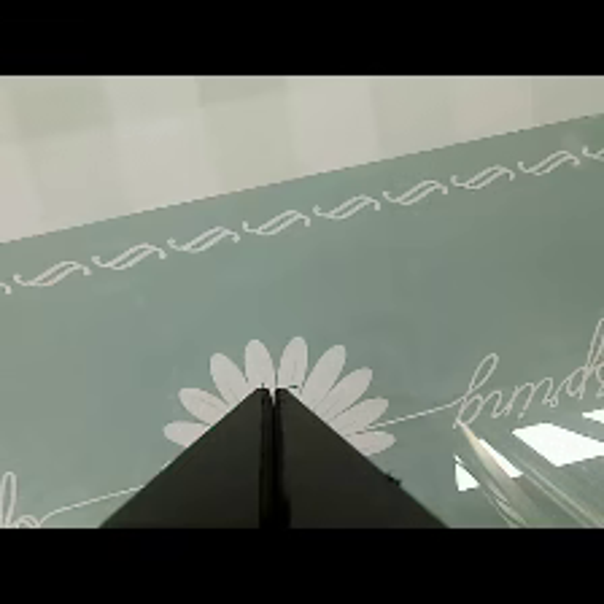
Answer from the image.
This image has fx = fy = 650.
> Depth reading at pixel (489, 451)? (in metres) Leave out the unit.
0.353
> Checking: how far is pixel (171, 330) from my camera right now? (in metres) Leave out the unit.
0.304
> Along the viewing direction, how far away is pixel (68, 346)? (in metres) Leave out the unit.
0.297
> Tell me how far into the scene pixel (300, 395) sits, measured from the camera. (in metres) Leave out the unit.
0.324
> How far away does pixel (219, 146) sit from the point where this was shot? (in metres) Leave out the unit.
0.287
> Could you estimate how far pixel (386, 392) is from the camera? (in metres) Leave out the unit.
0.333
